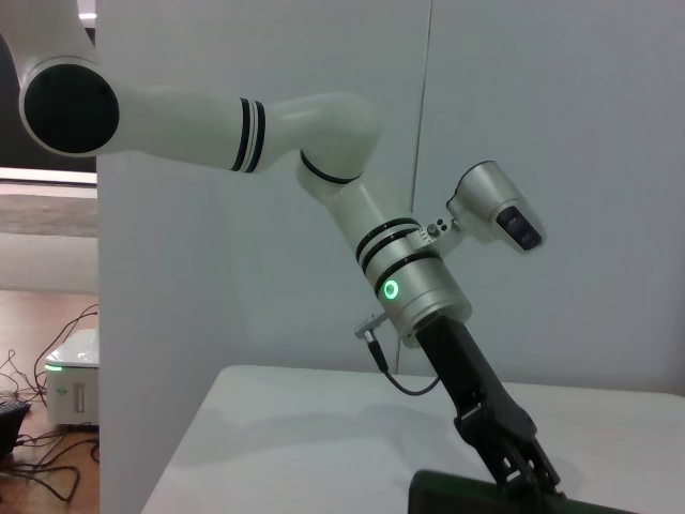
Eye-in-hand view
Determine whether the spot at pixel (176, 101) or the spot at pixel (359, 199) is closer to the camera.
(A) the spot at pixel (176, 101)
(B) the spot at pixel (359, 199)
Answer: A
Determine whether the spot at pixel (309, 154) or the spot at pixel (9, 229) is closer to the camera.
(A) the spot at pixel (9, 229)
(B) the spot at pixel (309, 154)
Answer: B
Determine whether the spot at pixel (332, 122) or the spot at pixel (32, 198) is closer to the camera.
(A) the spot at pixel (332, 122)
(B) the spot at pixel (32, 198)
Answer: A
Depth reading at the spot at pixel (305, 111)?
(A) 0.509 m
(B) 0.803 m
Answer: A
